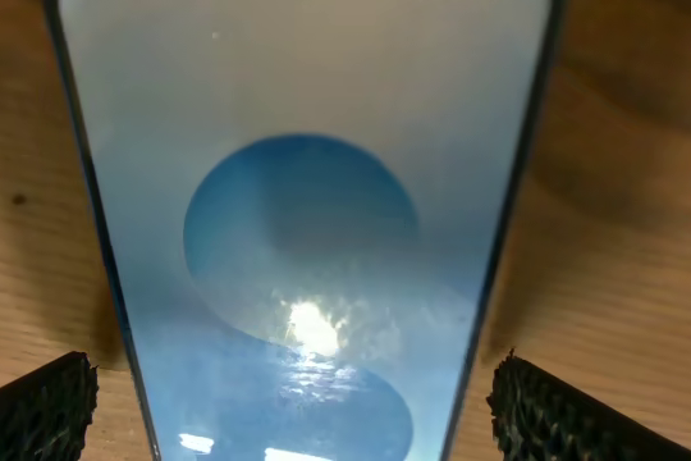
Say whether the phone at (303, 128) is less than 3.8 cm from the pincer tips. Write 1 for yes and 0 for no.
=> 0
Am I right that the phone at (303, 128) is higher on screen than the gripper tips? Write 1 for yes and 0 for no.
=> 1
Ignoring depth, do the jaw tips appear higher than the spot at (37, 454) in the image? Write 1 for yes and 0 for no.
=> 1
